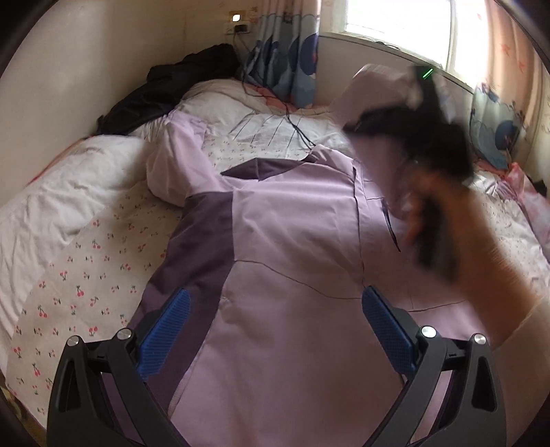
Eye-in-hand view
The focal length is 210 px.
Of the spot at [435, 320] and the spot at [297, 349], the one sitting further away is the spot at [435, 320].
The z-distance from the camera to the spot at [395, 320] is 7.6 cm.
The photo places the spot at [436, 296] at a depth of 22.0 cm.
From where the picture was taken, the spot at [317, 107] is about 82.8 cm away.
The range from the camera to the spot at [118, 125] is 47.0 cm.
The camera sees the spot at [230, 142] at a depth of 59.1 cm.
